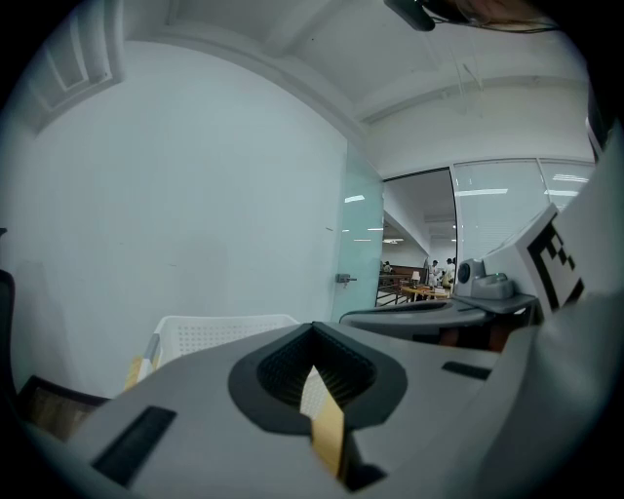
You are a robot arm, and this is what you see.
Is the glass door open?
Yes, it's open.
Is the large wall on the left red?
No, that wall is white.
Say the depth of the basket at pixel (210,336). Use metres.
Approximately 0.305 m.
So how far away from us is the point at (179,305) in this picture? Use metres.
Approximately 0.562 m.
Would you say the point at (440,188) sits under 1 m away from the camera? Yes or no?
No.
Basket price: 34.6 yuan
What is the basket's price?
The basket costs 34.6 yuan.
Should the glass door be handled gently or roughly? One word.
Gently
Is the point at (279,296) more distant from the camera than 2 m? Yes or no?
No.
